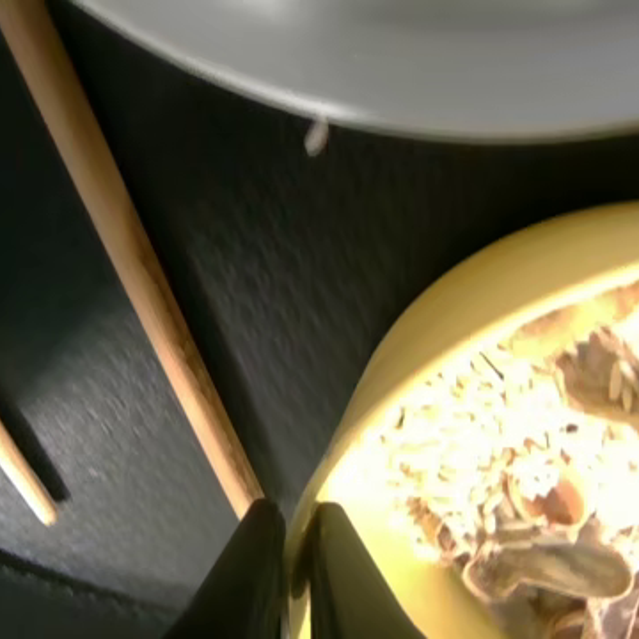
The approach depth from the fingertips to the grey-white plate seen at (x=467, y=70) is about 1.7 cm.
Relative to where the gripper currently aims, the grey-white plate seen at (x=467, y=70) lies 2.5 cm right and 6.9 cm up.
